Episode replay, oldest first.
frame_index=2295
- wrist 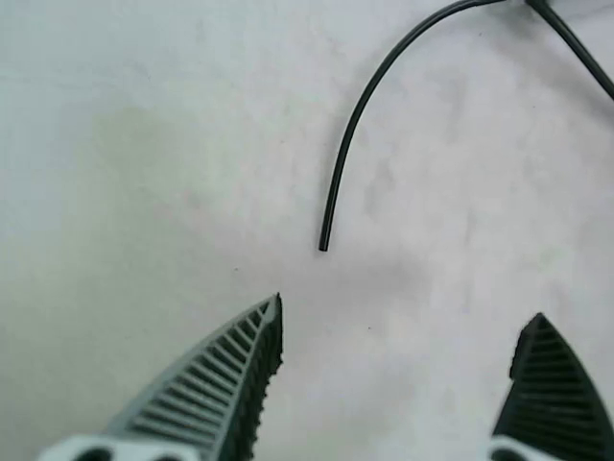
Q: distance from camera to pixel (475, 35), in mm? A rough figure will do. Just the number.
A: 171
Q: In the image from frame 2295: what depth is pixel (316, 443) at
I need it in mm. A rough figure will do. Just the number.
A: 158
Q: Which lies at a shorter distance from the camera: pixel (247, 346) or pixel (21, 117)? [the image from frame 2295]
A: pixel (247, 346)
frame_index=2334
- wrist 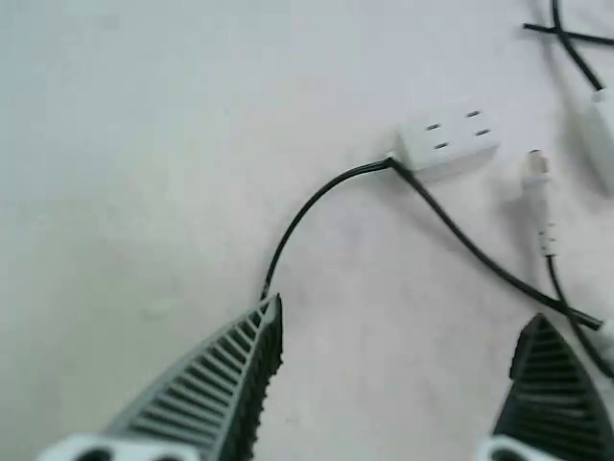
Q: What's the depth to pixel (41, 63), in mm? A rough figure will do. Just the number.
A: 290
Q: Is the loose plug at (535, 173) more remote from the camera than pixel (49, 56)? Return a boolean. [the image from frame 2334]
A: False
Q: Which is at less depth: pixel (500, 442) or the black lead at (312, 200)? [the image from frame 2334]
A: pixel (500, 442)
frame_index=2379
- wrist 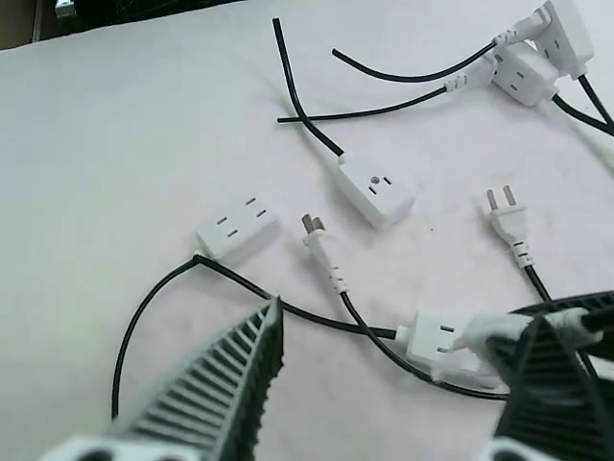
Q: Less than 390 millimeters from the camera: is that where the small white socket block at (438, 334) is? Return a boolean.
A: True
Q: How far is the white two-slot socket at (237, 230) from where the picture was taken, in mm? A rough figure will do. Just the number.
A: 271
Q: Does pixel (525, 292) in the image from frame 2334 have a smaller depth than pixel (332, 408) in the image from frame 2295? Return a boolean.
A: False
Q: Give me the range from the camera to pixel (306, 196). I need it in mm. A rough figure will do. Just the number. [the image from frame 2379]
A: 298
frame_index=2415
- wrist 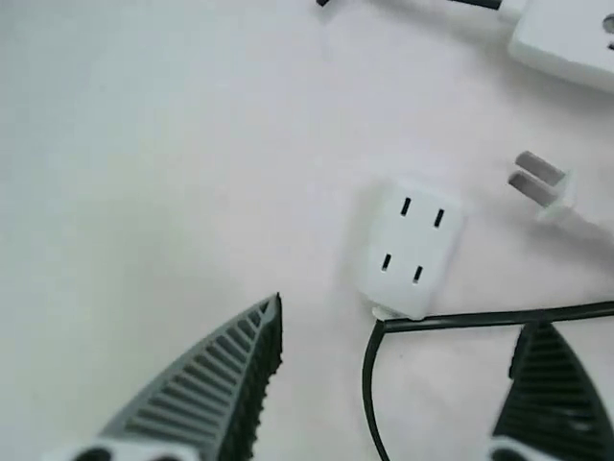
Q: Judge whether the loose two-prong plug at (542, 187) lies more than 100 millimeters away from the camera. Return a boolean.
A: True
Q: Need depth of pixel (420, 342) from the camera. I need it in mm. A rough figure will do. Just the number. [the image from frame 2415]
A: 182
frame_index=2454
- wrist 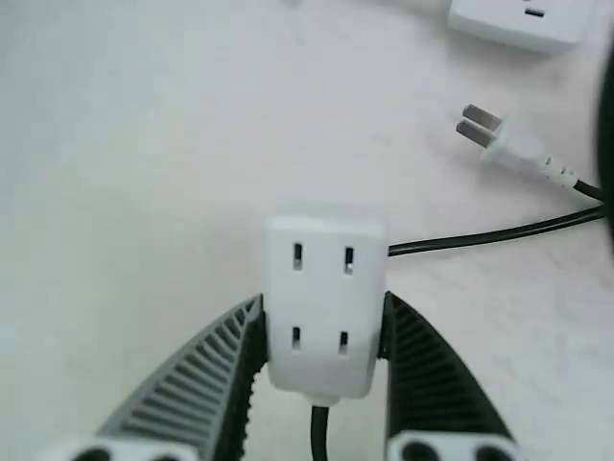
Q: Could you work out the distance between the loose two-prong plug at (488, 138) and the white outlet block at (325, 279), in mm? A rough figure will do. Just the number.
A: 108
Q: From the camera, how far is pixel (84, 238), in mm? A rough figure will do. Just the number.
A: 266
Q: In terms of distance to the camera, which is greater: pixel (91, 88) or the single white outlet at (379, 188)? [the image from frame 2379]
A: pixel (91, 88)
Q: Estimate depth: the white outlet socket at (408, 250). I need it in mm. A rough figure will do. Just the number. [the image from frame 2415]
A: 166
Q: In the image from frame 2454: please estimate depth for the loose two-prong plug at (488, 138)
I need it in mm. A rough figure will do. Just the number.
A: 179
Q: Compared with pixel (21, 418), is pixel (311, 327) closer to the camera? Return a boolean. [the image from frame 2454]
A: True
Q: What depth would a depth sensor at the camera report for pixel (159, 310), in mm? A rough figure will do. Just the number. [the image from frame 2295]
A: 176
